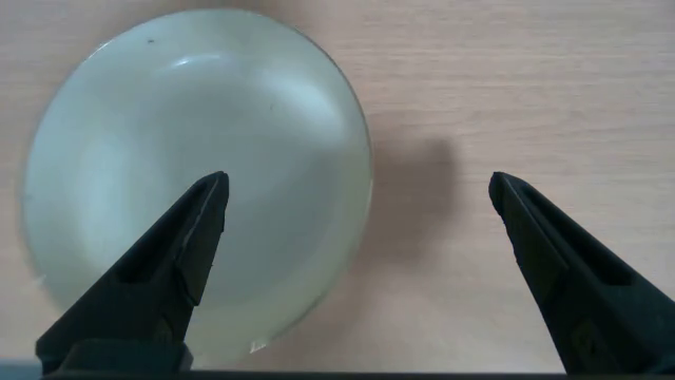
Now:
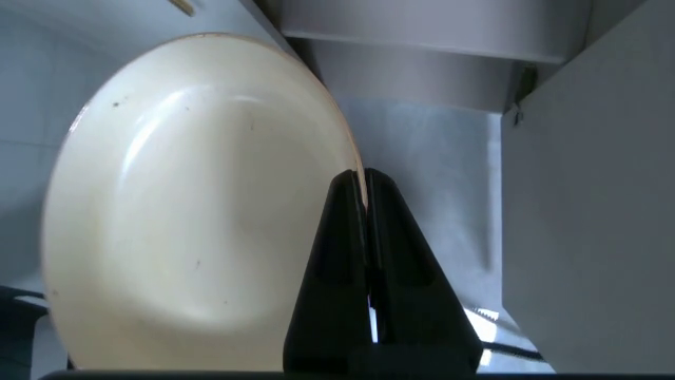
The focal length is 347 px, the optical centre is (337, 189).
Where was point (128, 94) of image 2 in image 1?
moved
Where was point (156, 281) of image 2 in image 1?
out of view
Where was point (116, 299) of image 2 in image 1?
out of view
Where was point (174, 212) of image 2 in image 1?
out of view
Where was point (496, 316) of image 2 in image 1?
out of view
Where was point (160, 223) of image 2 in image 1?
out of view
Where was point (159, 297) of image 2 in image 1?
out of view
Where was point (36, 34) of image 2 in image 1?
out of view
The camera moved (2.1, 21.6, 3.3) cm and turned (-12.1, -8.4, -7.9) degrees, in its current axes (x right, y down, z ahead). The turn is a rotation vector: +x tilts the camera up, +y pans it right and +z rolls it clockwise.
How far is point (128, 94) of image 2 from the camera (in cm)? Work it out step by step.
In image 1: it moved, so can't triangulate
Estimated depth ≈ 16.4 cm
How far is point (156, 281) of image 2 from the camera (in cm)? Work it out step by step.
In image 1: out of view, so can't triangulate
Estimated depth ≈ 17.4 cm
